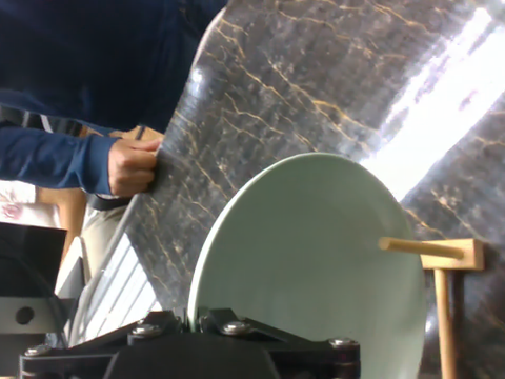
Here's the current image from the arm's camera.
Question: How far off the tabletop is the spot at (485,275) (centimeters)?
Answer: 0.0

